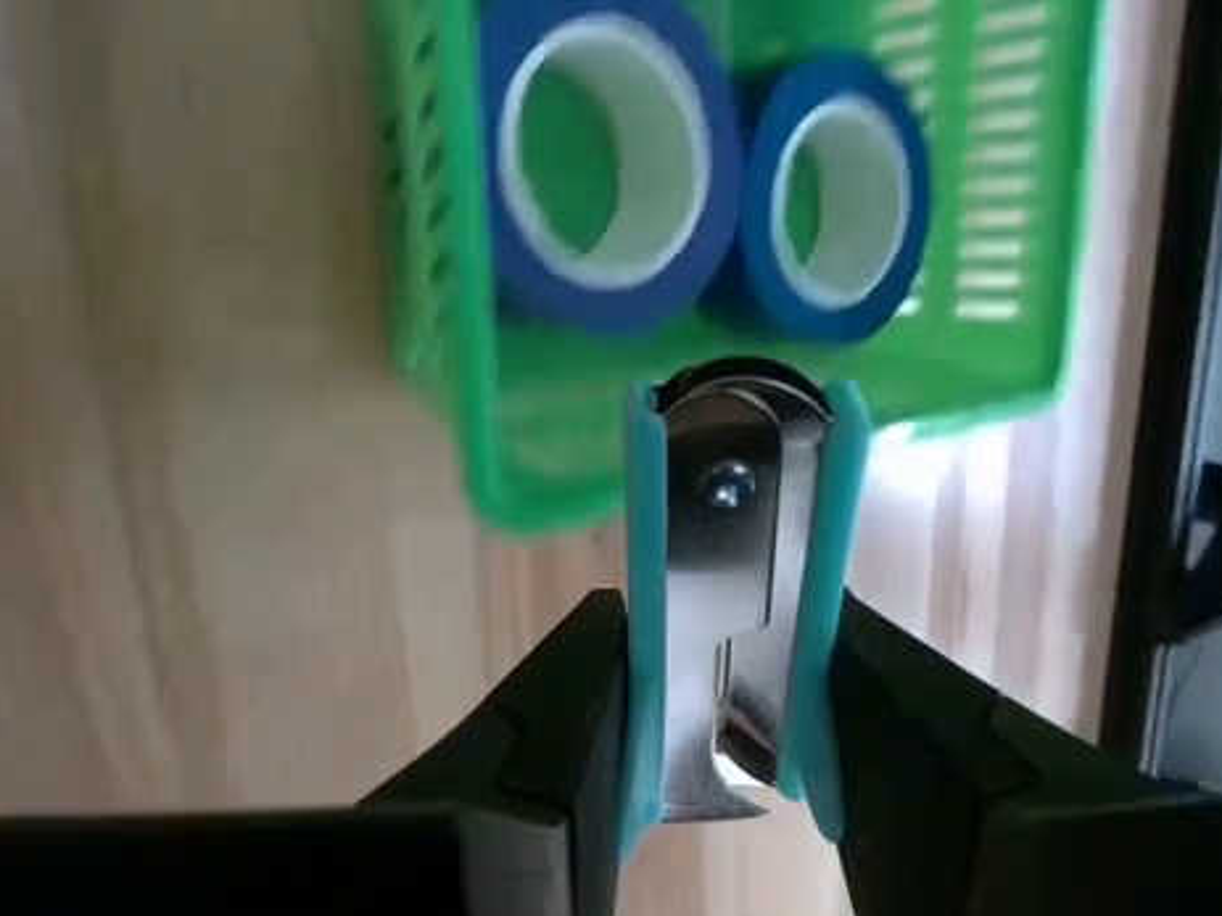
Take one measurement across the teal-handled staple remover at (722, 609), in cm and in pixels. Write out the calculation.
Real size ≈ 2.2 cm
Edges: (629, 608), (837, 611)
Size in the image = √((837 - 629)² + (611 - 608)²) = 208 px
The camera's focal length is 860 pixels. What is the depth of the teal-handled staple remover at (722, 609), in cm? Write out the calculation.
Distance from the camera = focal length · real size / size in the image = 860 · 2.2 / 208 = 9.1 cm
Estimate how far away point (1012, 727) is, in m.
0.069
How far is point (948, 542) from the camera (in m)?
0.301
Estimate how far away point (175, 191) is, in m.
0.135
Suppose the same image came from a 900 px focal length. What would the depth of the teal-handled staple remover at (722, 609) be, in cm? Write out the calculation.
Distance from the camera = focal length · real size / size in the image = 900 · 2.2 / 208 = 9.5 cm
